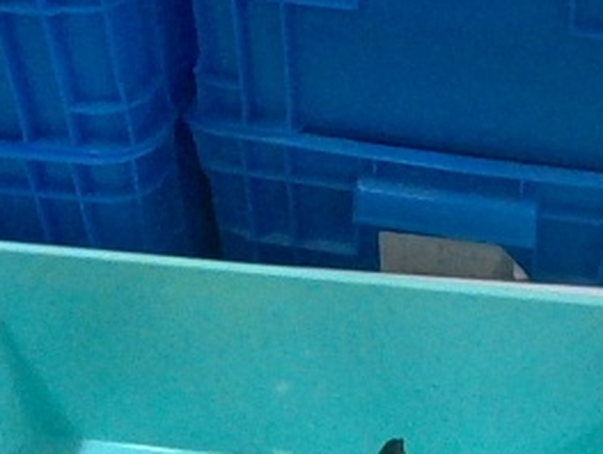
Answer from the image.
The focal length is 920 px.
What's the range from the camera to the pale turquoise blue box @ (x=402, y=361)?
Roughly 356 millimetres
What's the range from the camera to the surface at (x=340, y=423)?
Roughly 380 millimetres
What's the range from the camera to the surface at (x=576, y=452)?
Roughly 361 millimetres
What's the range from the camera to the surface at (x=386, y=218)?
Roughly 526 millimetres
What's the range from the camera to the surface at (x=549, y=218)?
Roughly 508 millimetres
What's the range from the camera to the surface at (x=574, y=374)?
Roughly 341 millimetres
